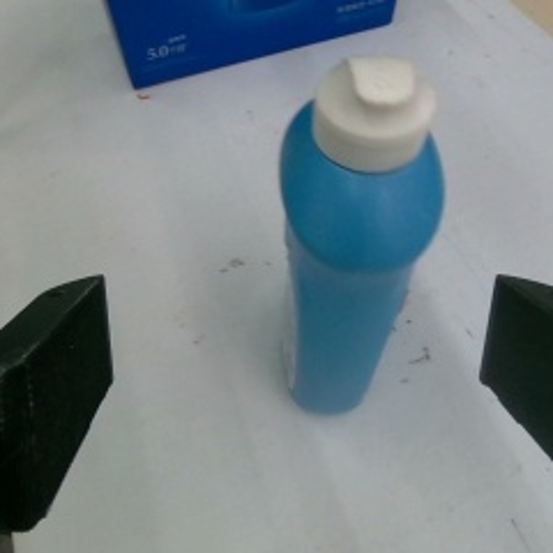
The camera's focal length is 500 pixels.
Is the measured width of the white cap at (374, 97) below 3 in?
=> Yes.
Which side is the bottle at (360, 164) on compared to the box at (185, 38) in the image, right or left?
=> Right.
which direction does the white cap at (374, 97) need to be dragged to reach the box at (185, 38), right or left?
=> Left.
From what you can see on screen, is the box at (185, 38) up or down from the bottle?
=> Up.
compared to the box at (185, 38), is the bottle farther from or closer to the camera?
=> Closer.
Which is it for the white cap at (374, 97) to reach the box at (185, 38): farther from the camera, or closer to it?
=> Farther.
